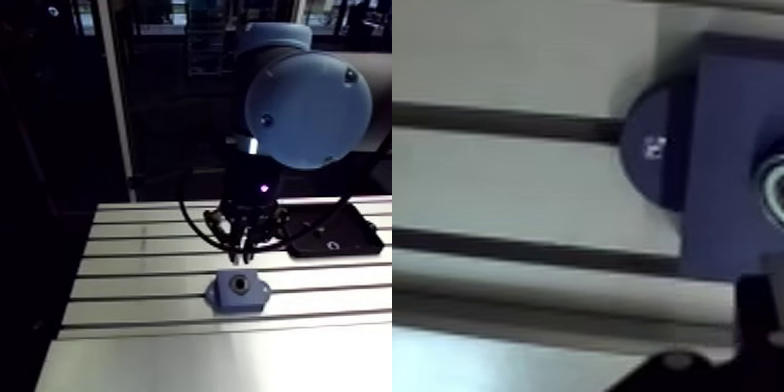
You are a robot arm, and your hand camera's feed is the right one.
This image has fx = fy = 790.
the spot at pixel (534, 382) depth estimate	29.9 cm
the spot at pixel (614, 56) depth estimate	25.0 cm
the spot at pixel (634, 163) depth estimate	25.5 cm
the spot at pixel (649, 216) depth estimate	27.4 cm
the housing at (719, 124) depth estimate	22.9 cm
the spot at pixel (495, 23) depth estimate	25.1 cm
